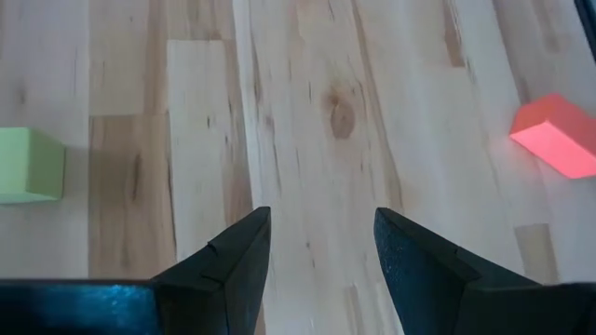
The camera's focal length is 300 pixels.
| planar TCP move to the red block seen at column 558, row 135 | 16.6 centimeters right, 0.8 centimeters up. |
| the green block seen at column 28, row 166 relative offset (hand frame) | 13.3 centimeters left, 1.1 centimeters up, 3.0 centimeters forward. |
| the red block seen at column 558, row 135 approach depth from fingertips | 10.4 centimeters. |
